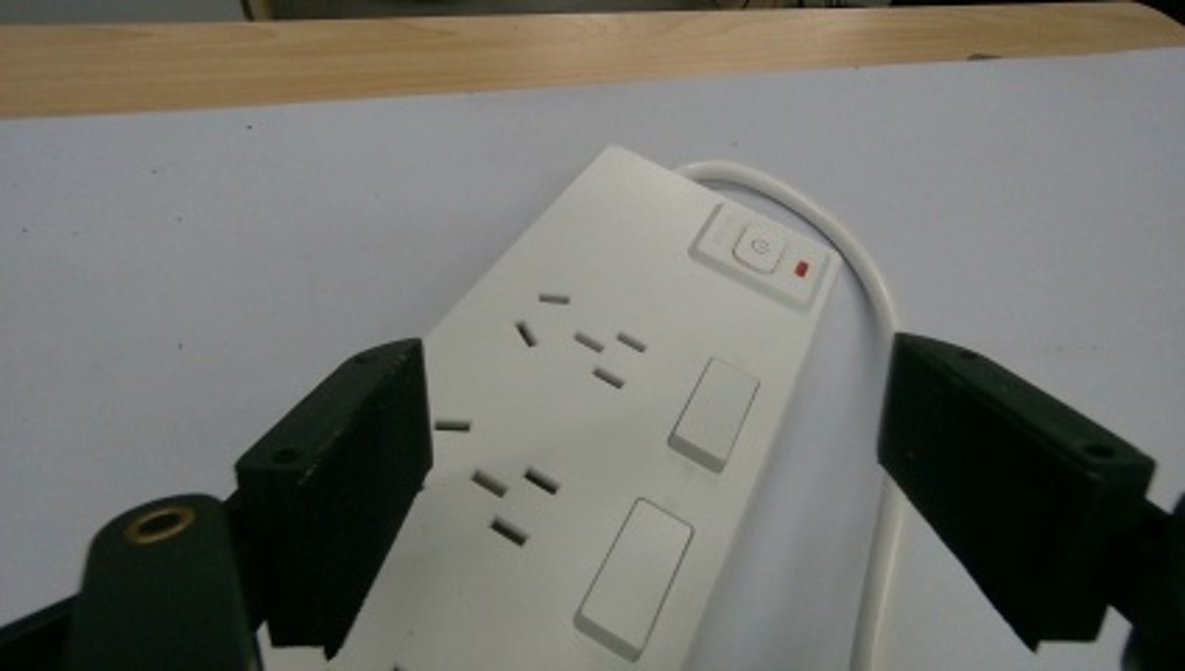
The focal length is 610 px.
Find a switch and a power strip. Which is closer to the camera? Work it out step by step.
Switch: pixel (627, 594), depth ~ 11.9 cm
Power strip: pixel (619, 350), depth ~ 15.4 cm
Comparison: 11.9 < 15.4
Closer: switch
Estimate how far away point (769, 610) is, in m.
0.147
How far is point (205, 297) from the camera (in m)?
0.172
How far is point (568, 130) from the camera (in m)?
0.244
